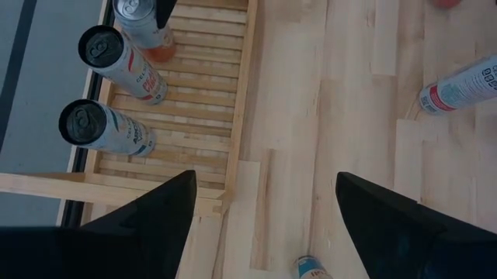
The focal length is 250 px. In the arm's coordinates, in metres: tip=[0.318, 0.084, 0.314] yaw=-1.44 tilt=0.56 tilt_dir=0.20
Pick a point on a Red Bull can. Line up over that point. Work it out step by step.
Red Bull can: pixel (468, 87)
Going straight down, the gripper lands at: (265, 192)
Gap right in the picture: about 0.286 m
Gap up in the picture: about 0.142 m
Picture right, in the arm's axes = (cos(yaw), sin(yaw)) = (cos(-1.44), sin(-1.44)) = (0.130, -0.991)
Picture up, in the arm's axes = (-sin(yaw), cos(yaw)) = (0.991, 0.130)
Move = gap right * picture right + gap up * picture up = 0.286 * (0.130, -0.991) + 0.142 * (0.991, 0.130) = (0.178, -0.265) m
Goal = tip + move = (0.318, 0.084) + (0.178, -0.265) = (0.496, -0.181) m
Length of the move = sqrt(0.178^2 + (-0.265)^2) = 0.319 m
Lined up already (within 0.02 m)? 0.319 >= 0.02, so no
